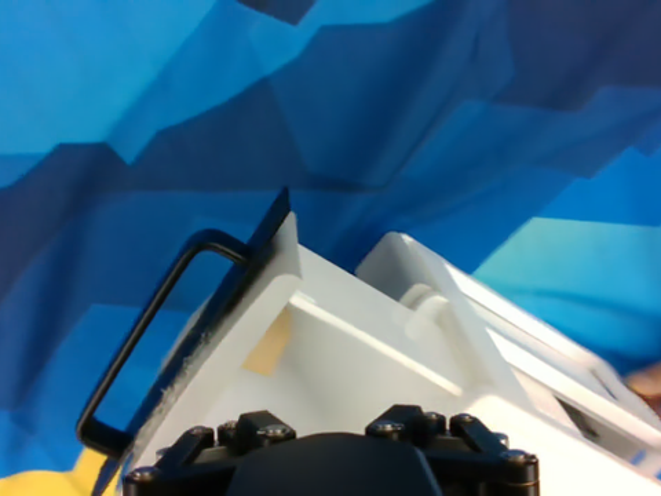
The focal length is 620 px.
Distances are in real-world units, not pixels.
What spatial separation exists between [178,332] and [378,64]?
24.9 cm

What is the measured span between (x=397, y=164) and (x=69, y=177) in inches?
8.90

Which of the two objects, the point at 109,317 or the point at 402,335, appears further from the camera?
the point at 109,317

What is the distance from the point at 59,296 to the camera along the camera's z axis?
1.515ft

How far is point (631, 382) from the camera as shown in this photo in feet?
1.721

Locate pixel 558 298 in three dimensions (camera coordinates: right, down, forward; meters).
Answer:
(0.185, 0.041, 0.505)

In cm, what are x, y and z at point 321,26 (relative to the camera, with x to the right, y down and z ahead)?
(-0.6, -14.2, 40.3)

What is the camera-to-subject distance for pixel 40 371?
1.592ft

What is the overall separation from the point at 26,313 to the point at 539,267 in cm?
39.2

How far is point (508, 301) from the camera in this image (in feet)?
1.633

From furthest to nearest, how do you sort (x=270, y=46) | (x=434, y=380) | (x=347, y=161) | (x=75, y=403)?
(x=75, y=403) → (x=347, y=161) → (x=270, y=46) → (x=434, y=380)

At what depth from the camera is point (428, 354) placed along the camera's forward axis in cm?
31.3

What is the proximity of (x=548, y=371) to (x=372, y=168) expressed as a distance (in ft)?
0.596

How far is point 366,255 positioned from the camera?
0.472m

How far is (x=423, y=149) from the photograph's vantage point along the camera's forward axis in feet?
1.456

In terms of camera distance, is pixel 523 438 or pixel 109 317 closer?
pixel 523 438

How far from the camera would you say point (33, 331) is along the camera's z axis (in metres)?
0.471

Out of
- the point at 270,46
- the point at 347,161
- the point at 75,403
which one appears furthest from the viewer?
the point at 75,403

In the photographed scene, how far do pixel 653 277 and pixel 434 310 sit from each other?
0.783ft

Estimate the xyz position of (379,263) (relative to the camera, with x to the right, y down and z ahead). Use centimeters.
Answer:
(3.6, 1.2, 45.1)

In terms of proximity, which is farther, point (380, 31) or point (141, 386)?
point (141, 386)

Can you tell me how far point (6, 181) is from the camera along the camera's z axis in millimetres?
423

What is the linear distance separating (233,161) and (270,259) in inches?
6.10
